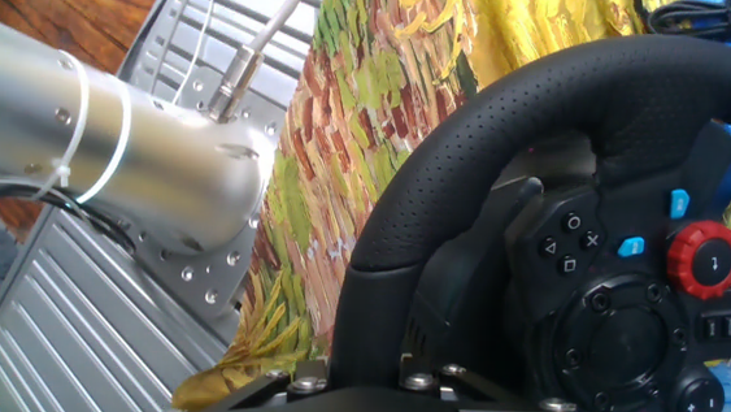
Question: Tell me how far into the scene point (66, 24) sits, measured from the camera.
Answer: Close to 1.048 metres.

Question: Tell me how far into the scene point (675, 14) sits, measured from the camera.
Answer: Close to 0.435 metres.

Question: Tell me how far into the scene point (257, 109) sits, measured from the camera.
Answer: Close to 0.649 metres.

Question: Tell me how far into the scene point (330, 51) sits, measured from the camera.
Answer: Close to 0.626 metres.

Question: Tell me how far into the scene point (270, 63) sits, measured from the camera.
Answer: Close to 0.660 metres.

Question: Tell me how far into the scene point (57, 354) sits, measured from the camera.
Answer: Close to 0.736 metres.

